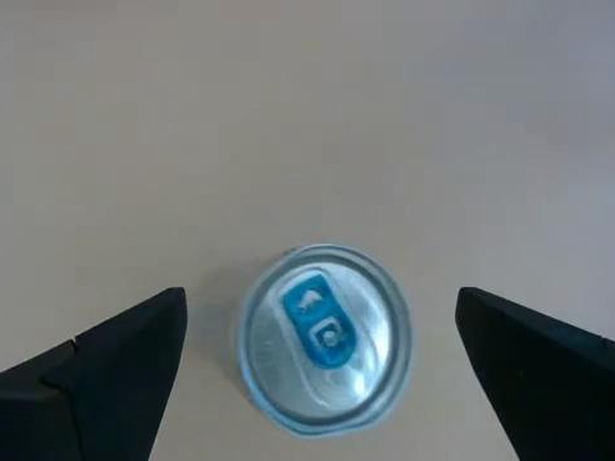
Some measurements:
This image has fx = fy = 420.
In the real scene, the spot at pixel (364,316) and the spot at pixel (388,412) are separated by 7.9 inches, point to point.
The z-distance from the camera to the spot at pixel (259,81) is 10.3 inches.
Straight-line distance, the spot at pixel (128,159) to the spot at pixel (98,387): 7.5 inches.
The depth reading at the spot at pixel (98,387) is 2.5 inches.
